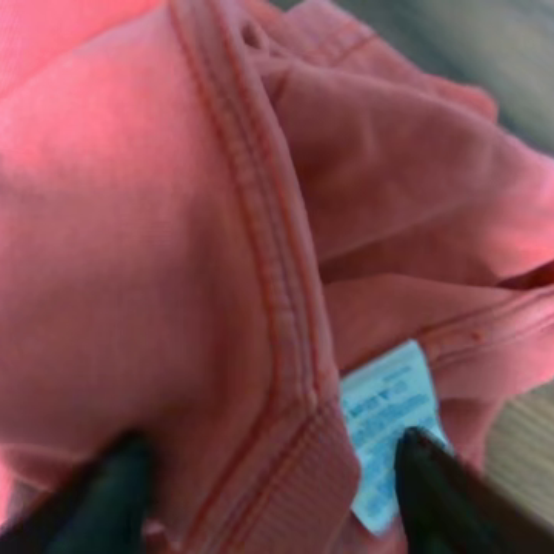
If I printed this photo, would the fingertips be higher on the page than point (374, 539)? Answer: Yes
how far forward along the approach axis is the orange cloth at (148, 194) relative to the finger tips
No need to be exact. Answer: About 2cm
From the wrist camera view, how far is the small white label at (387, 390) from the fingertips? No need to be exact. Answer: About 4cm
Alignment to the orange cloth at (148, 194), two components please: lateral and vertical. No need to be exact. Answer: 2cm to the left, then 5cm up
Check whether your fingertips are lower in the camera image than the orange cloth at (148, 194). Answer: Yes
